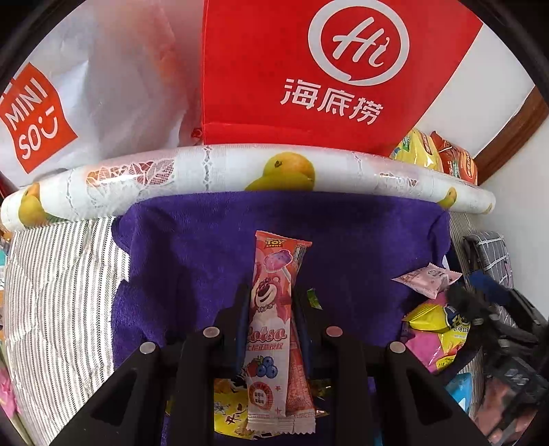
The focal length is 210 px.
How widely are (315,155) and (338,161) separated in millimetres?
21

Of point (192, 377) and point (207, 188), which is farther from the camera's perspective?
point (207, 188)

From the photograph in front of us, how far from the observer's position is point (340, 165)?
15.8cm

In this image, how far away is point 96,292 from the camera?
0.130m

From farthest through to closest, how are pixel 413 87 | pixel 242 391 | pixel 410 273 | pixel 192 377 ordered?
1. pixel 410 273
2. pixel 413 87
3. pixel 242 391
4. pixel 192 377

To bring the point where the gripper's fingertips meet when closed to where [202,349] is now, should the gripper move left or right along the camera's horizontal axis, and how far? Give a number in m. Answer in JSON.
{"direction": "left", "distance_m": 0.024}

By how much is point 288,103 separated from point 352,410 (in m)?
0.196

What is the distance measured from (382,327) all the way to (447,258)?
0.463 feet

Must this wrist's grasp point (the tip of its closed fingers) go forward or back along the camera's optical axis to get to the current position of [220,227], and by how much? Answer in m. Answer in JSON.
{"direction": "forward", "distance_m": 0.030}

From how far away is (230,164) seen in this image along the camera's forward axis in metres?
0.139

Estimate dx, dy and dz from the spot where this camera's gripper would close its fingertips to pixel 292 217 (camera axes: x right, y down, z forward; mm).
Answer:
(18, -52, 42)

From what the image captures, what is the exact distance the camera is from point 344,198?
17.5 centimetres

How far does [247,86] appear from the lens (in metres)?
0.133

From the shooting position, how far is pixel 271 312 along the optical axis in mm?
96

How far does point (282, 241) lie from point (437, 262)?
0.214 metres

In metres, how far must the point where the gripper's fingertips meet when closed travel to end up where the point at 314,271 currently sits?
0.057

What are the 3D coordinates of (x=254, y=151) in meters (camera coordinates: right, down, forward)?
(-0.012, -0.062, 0.142)

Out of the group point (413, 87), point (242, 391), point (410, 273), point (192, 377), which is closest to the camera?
point (192, 377)

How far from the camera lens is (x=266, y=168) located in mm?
144

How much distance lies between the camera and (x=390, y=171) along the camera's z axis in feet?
0.565

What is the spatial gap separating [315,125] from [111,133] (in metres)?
0.177

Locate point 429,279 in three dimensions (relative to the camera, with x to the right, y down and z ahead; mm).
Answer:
(155, 39, 159)

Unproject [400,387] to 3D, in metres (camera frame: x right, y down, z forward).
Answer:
(0.040, 0.046, 0.043)

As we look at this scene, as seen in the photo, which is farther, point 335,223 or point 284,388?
point 335,223

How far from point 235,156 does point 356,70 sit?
0.400 ft

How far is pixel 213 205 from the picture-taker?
151 millimetres

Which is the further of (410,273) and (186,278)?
(410,273)
